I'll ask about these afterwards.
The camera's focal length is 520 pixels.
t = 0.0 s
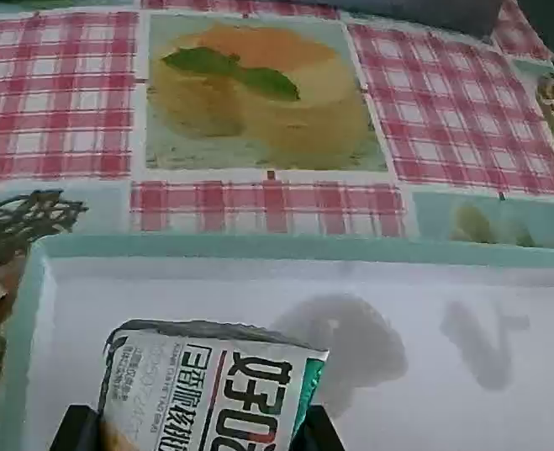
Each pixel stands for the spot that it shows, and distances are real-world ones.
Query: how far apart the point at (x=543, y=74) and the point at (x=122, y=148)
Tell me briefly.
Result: ~29.6 cm
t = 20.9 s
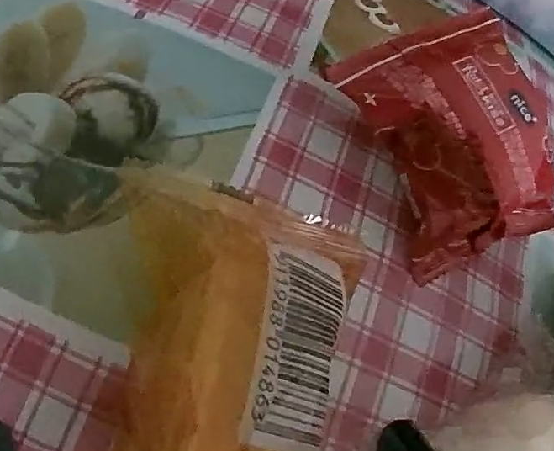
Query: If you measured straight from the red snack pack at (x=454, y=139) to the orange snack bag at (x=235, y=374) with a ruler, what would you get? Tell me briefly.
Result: 10.5 cm or so.
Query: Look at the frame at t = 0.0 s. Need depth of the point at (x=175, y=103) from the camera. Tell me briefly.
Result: Maybe 24.3 cm.
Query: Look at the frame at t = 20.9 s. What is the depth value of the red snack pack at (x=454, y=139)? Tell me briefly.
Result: Close to 15.8 cm.
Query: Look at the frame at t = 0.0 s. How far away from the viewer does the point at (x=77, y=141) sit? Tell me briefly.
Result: 22.1 cm.
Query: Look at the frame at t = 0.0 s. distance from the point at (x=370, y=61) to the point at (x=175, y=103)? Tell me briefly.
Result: It comes to 11.9 cm.
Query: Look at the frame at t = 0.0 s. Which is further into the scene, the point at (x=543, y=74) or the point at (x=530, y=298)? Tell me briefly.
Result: The point at (x=543, y=74), it's more distant.
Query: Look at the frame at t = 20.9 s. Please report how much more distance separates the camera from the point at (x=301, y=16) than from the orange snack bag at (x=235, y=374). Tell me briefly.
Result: I'd say 11.4 cm.
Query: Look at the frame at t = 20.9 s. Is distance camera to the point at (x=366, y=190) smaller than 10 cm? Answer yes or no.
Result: no
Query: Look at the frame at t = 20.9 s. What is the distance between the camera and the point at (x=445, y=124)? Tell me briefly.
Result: Looks like 15.8 cm.
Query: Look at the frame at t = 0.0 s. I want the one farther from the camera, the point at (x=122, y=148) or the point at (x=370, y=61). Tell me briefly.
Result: The point at (x=370, y=61), it's more distant.
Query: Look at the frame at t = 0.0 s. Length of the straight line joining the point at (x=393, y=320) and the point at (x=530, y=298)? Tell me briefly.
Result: 7.8 cm or so.
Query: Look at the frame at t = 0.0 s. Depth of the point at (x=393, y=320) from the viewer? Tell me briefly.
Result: I'd estimate 20.5 cm.
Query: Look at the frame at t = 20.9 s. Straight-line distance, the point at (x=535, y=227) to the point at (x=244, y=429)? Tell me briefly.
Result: My estimate is 14.5 cm.
